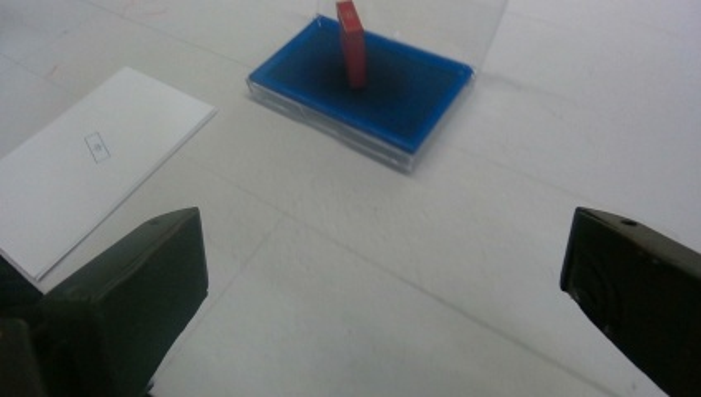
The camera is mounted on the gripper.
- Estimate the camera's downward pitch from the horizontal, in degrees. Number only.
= 58
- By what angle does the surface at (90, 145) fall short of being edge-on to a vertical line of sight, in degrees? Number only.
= 89
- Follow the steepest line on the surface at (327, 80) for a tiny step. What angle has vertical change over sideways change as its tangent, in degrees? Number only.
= 1
